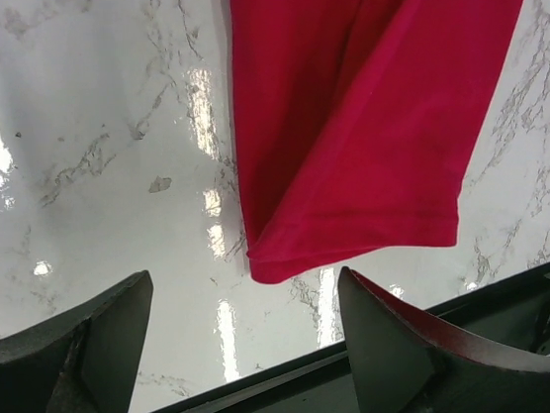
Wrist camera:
gripper advance to level with the red cloth near x=363, y=92: 3.1 inches.
L/R offset to the red cloth near x=363, y=92: Right: 2.2 inches.
